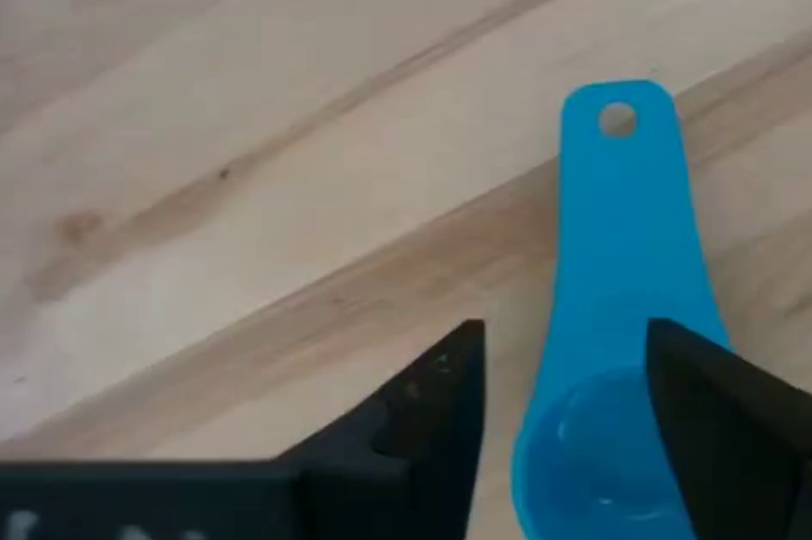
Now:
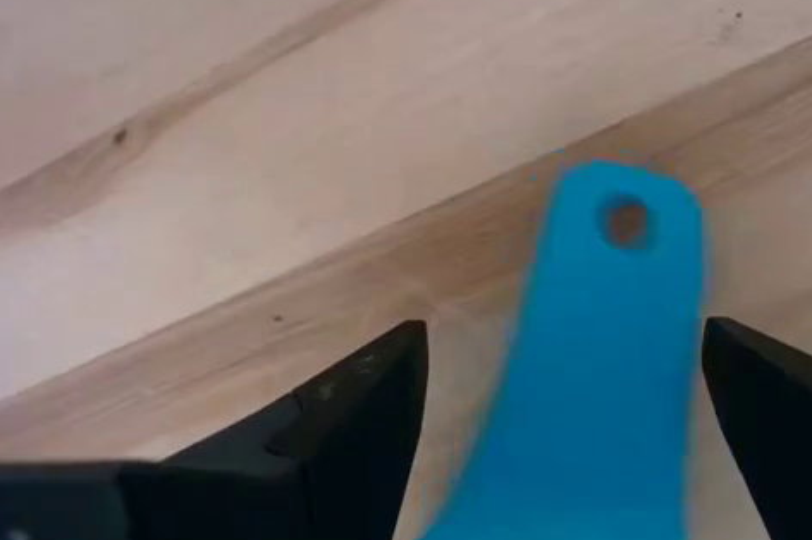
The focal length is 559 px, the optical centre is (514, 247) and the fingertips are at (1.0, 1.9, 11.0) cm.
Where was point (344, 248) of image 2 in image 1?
[390, 244]
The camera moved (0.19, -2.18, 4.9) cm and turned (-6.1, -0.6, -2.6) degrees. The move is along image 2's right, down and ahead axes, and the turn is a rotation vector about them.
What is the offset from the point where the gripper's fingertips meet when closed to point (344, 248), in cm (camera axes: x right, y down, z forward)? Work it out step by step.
Same point in image 1: (390, 244)
Lens distortion: small
With the camera's turn undone = (390, 244) rotated by (6.1, 0.6, 2.6) degrees = (397, 179)
Shift in y = 179 - 248 = -69 px
Pixels from centre = 179 - 247 = -68 px
Depth = (focal length * move down - pixels from centre * move ahead) / shift = (559 * (-2.18) - (-68) * 4.9) / (-69) = (-1218.62 - (-333.2)) / (-69) = -885.42 / (-69) = 12.8 cm
Right of the camera = (x - centre x) * depth / focal length = (344 - 514) * 12.8 / 559 = -3.9 cm
Down from the camera = (y - centre y) * depth / focal length = (248 - 247) * 12.8 / 559 = 0.0 cm
Offset = (right, down, depth) - fingertips = (-3.9, 0.0, 12.8) - (1.0, 1.9, 11.0) = (-4.9, -1.9, 1.8) cm
Between the fingers? no
